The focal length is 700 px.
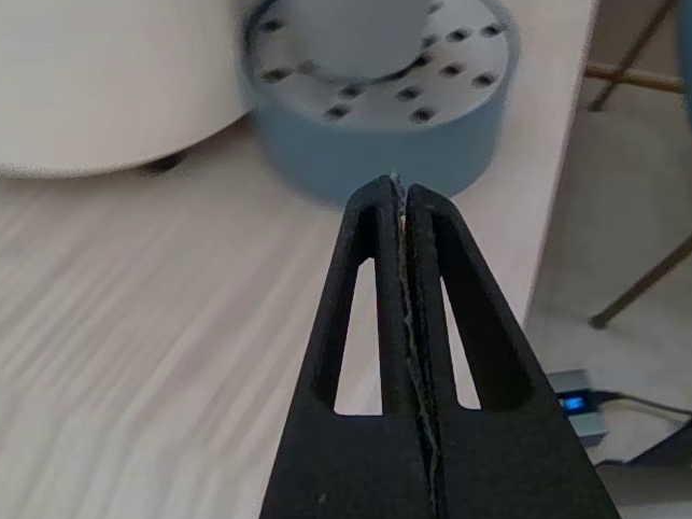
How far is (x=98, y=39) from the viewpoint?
254 mm

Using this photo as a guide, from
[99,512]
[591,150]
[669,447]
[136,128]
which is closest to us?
[99,512]

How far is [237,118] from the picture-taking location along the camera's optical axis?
0.32 meters

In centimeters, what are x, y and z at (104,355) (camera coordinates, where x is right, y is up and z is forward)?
(-9.3, -3.7, 27.1)

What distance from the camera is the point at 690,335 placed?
1.12 metres

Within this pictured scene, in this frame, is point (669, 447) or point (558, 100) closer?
point (558, 100)

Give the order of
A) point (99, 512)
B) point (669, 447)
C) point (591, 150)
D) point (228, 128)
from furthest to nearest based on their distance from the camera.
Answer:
point (591, 150) > point (669, 447) > point (228, 128) > point (99, 512)

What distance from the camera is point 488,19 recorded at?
31.6cm

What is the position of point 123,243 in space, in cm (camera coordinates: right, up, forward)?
(-9.7, 0.7, 30.3)

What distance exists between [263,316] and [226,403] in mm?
39

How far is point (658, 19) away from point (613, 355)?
2.121 ft

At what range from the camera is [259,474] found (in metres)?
0.24

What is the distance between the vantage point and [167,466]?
0.804ft

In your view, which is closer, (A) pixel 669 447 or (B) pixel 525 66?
(B) pixel 525 66

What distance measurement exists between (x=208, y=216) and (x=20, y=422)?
113 millimetres

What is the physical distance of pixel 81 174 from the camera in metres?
0.31

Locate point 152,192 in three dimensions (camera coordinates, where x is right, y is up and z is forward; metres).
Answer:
(-0.090, 0.031, 0.321)

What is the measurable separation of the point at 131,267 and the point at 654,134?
130.4 cm

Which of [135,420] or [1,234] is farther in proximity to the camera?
[1,234]

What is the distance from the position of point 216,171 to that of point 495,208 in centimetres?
12.9

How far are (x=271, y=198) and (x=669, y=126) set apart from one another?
1.28 m

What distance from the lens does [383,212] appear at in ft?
0.36

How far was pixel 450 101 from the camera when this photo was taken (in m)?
0.28
